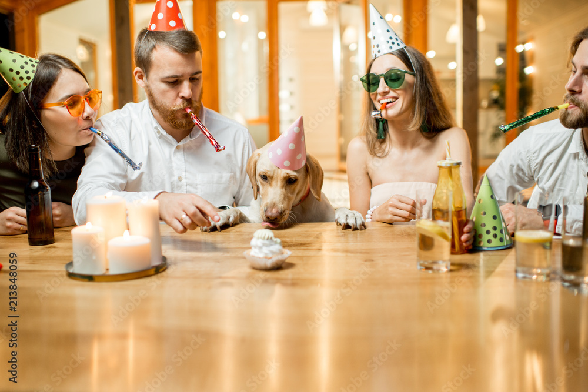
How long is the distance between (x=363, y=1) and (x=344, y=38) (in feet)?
4.61

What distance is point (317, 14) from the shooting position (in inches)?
311

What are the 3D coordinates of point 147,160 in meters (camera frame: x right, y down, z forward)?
(-0.72, -0.18, 2.16)

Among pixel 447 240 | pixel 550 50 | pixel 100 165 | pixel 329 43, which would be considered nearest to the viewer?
pixel 447 240

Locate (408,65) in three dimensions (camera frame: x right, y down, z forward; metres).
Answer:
(0.55, -0.63, 2.14)

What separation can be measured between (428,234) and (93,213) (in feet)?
2.71

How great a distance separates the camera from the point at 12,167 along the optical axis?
186 cm

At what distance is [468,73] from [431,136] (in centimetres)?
317

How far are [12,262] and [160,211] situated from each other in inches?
16.3

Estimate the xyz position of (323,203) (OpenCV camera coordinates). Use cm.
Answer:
(14, 4, 211)

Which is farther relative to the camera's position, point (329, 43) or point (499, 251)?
point (329, 43)

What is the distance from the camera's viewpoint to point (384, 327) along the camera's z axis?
889 mm

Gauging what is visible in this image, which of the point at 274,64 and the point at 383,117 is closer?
the point at 383,117

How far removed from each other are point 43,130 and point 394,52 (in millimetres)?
1611

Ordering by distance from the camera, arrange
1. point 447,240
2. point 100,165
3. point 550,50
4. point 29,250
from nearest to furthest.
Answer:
point 447,240 < point 29,250 < point 100,165 < point 550,50

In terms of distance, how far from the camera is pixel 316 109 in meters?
11.8

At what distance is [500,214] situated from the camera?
1.26 metres

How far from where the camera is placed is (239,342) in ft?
2.90

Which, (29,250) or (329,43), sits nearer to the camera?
(29,250)

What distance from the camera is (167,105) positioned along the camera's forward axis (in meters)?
2.07

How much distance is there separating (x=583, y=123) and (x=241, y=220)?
143 centimetres

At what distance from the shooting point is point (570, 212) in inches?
45.1

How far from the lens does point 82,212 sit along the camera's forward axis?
1.68 metres
